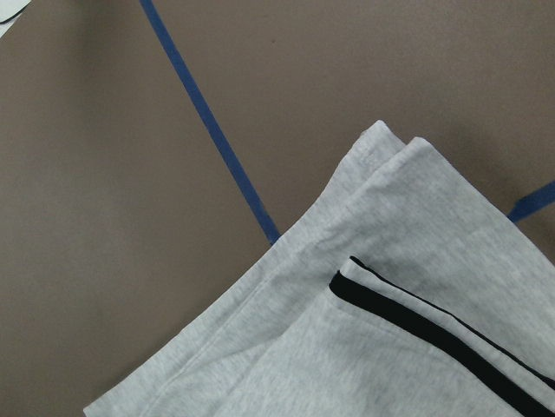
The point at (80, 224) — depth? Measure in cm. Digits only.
35.3
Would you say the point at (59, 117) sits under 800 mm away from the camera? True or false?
true
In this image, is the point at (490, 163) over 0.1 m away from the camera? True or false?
true
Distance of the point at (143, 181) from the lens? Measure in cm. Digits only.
32.8
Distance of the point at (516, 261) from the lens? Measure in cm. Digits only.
21.7
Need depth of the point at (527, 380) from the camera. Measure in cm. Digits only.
20.7
